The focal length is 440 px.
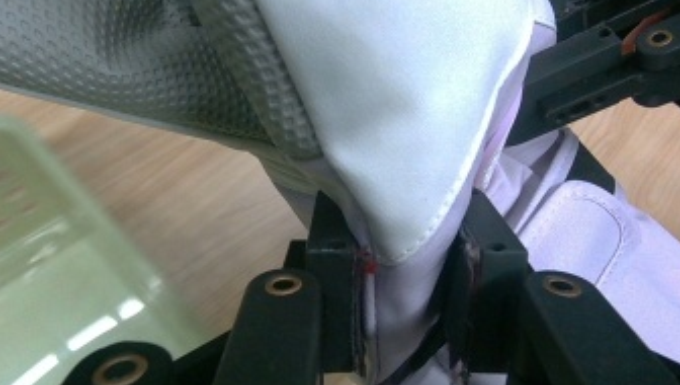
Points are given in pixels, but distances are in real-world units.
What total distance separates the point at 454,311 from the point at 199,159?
25.6cm

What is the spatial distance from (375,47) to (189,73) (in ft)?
0.13

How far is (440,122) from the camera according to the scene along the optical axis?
0.245ft

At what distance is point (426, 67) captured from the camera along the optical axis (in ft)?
0.24

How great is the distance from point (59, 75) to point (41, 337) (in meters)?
0.21

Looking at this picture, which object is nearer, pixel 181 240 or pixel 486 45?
pixel 486 45

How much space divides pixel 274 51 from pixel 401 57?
0.066ft

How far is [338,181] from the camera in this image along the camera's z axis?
0.252ft

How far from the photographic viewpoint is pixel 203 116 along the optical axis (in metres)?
0.09

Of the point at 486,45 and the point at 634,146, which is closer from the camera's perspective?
the point at 486,45

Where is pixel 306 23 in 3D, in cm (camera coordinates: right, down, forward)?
(-0.5, -2.5, 6.6)

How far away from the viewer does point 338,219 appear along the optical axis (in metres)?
0.09

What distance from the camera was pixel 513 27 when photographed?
0.267 feet

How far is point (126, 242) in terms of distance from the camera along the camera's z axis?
264 mm

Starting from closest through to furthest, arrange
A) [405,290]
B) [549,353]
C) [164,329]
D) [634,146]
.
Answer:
[549,353] → [405,290] → [164,329] → [634,146]

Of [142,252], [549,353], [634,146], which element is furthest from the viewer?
[634,146]

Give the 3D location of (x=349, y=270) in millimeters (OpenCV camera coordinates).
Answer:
(2, 14, 78)

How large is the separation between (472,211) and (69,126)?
11.78 inches

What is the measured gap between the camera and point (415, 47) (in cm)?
7.1

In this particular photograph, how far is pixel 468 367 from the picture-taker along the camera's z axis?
0.08 m

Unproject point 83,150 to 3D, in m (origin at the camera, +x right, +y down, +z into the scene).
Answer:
(-0.167, -0.027, 0.292)

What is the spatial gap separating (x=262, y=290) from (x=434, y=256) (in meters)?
0.03

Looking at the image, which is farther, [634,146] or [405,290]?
[634,146]
